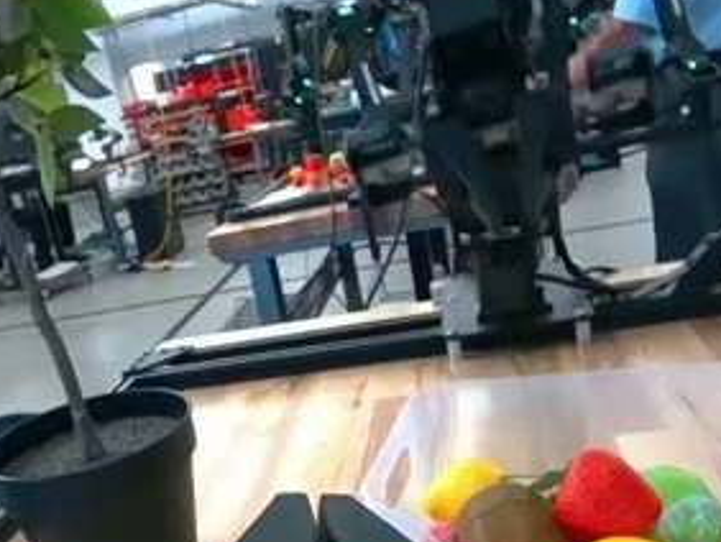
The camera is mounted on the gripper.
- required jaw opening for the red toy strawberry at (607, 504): 0.04m
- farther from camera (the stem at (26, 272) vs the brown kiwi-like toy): the stem
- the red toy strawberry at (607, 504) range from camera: 0.35m
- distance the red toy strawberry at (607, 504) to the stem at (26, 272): 0.30m
